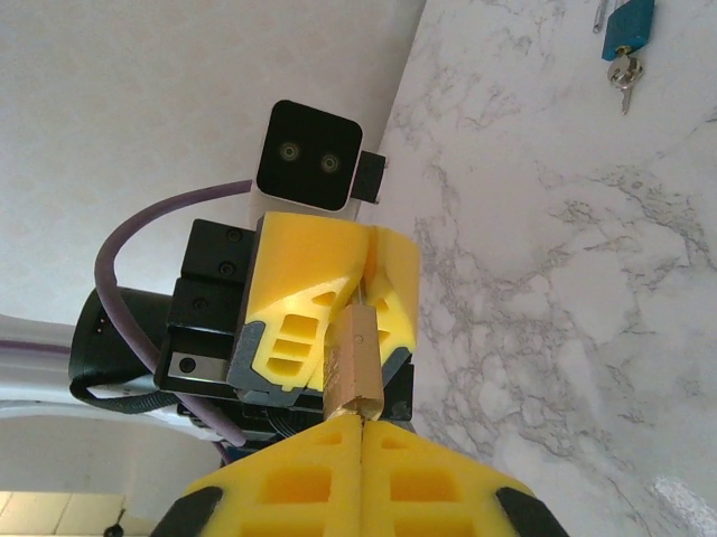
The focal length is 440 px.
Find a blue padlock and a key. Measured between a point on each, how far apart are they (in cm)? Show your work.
Blue padlock: pixel (630, 25), depth ≈ 23.3 cm
Key: pixel (624, 72), depth ≈ 23.7 cm
Gap in the image plane ≈ 2.3 cm
Depth gap = 23.7 - 23.3 = 0.4 cm
Total distance = √(gap in the image plane² + depth gap²) = √(2.3² + 0.4²) = 2.3 cm
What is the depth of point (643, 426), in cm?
19.2
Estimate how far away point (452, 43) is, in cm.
46.5
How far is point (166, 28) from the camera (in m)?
0.568
